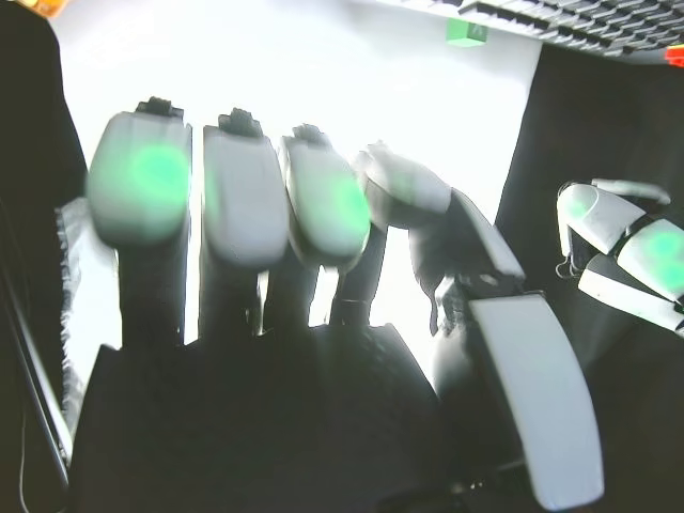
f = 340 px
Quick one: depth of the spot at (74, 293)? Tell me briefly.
Looks like 38.7 centimeters.
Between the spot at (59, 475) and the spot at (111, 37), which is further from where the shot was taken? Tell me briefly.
I think the spot at (59, 475).
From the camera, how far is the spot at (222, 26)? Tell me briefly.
Roughly 30.1 centimeters.
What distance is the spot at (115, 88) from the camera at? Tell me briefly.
Its depth is about 29.2 centimeters.
